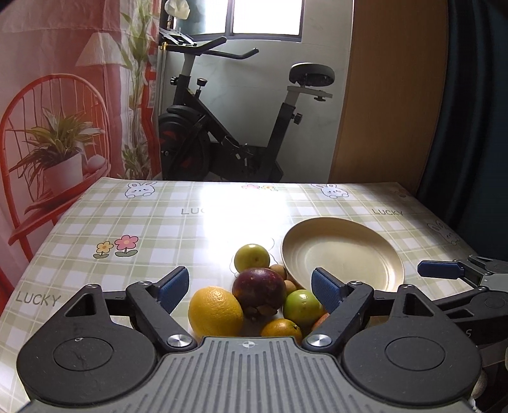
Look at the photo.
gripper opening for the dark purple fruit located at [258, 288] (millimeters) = 52
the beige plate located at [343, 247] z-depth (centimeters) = 37.6
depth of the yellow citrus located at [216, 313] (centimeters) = 21.1
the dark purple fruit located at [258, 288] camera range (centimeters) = 23.5
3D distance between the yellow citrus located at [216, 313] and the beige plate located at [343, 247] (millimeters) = 254
